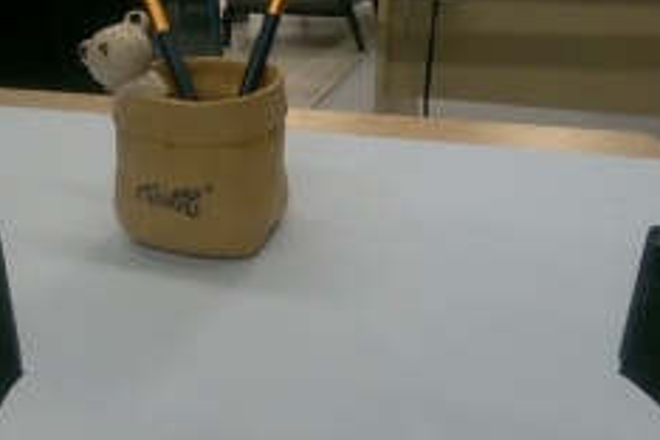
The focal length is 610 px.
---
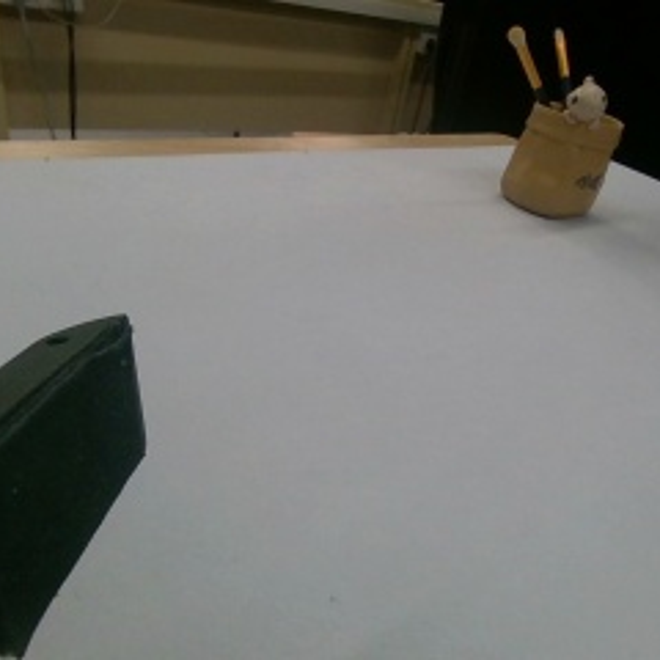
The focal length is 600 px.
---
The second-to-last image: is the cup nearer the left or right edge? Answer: Left.
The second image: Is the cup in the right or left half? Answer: Right.
